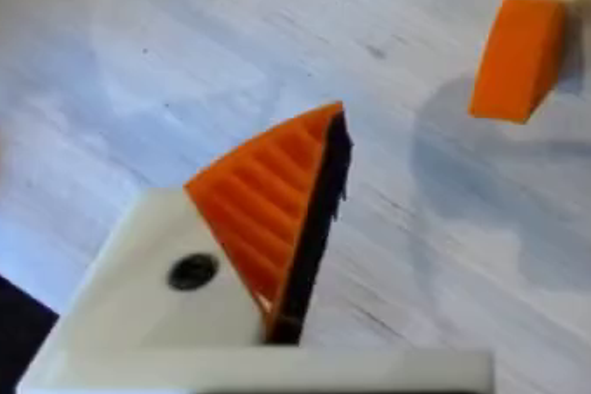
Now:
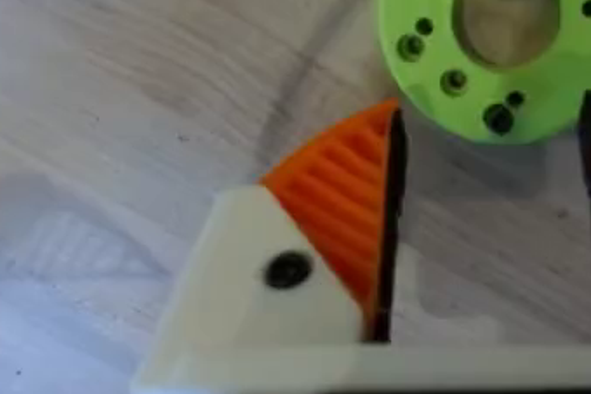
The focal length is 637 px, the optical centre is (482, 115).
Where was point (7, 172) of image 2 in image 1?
out of view
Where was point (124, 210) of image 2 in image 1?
out of view
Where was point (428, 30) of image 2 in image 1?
out of view
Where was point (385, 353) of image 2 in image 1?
on the gripper
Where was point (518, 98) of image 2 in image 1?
out of view
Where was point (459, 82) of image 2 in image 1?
out of view
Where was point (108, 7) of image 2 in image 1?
out of view
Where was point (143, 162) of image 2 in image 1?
out of view
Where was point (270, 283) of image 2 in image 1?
on the gripper
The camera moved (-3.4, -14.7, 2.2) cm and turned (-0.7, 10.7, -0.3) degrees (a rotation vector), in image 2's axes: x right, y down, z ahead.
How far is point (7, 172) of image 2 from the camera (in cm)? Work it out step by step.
Same point in image 1: out of view, so can't triangulate
Depth by eye ≈ 25.0 cm
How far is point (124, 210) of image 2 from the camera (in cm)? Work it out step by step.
Same point in image 1: out of view, so can't triangulate
Depth by eye ≈ 25.1 cm
